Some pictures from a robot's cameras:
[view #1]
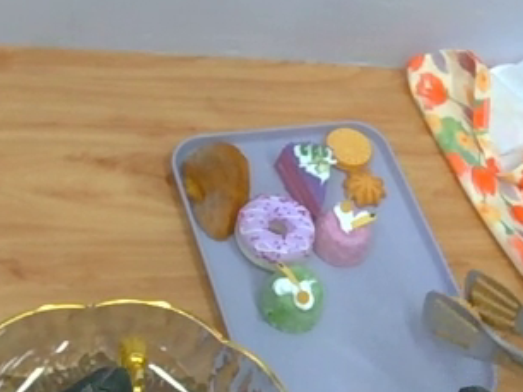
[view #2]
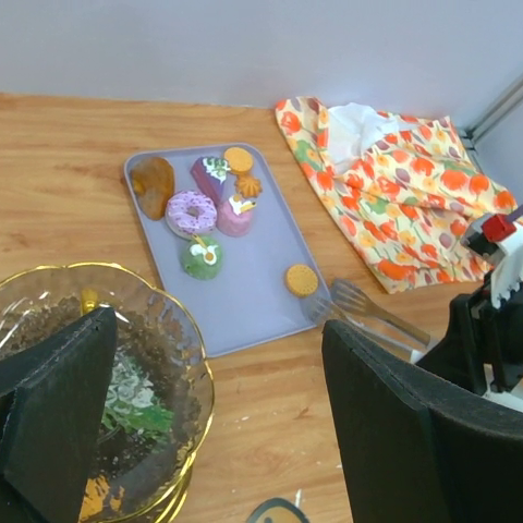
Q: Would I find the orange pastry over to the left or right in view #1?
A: Right
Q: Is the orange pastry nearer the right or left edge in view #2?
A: Left
